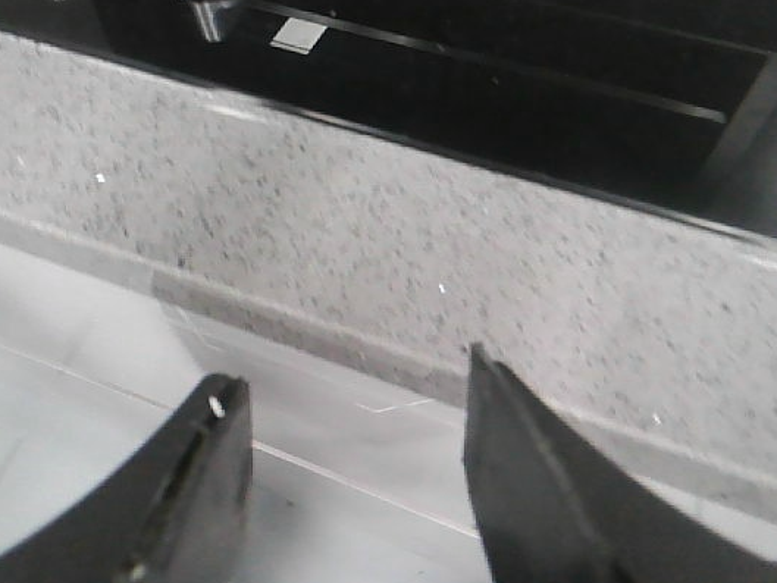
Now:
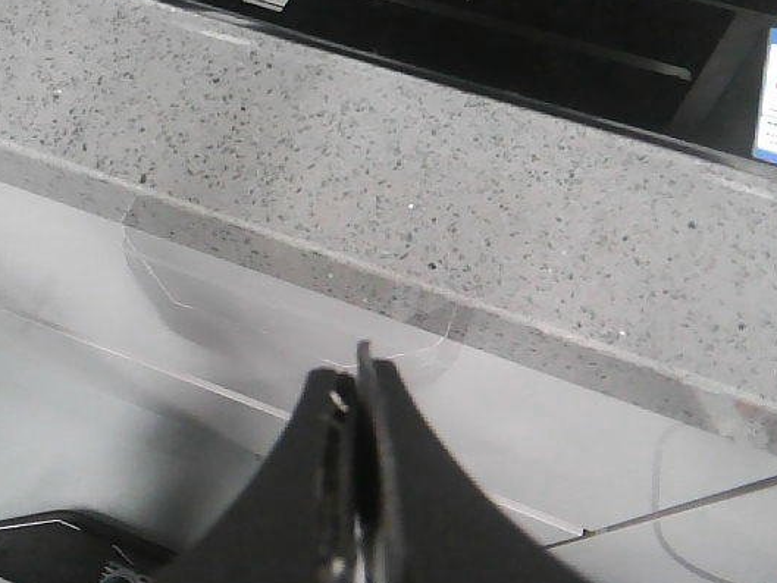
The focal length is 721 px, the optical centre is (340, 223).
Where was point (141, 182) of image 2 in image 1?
[179, 266]
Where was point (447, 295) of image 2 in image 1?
hidden
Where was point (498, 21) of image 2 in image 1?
[524, 101]
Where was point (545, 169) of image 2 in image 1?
[576, 250]
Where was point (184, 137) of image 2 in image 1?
[220, 220]
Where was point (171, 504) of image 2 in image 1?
hidden
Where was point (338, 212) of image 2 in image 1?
[370, 294]
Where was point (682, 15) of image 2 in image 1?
[708, 92]
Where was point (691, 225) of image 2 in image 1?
[723, 306]
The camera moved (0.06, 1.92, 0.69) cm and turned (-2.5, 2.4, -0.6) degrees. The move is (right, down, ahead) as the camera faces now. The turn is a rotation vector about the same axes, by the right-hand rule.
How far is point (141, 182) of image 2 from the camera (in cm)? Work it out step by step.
Same point in image 1: (179, 266)
Lens distortion: small
Corrected for the turn = (179, 266) rotated by (2.5, -2.4, 0.6) degrees = (147, 233)
Shift in y = 233 - 182 = 51 px
Pixels from centre = 233 - 223 = 10 px
Depth = (focal length * move down - pixels from centre * move ahead) / shift = (721 * 1.92 - 10 * 0.69) / 51 = (1384.32 - 6.9) / 51 = 1377.42 / 51 = 27.0 cm
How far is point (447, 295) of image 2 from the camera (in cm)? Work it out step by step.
Same point in image 1: hidden, so can't triangulate
Estimated depth ≈ 25.2 cm
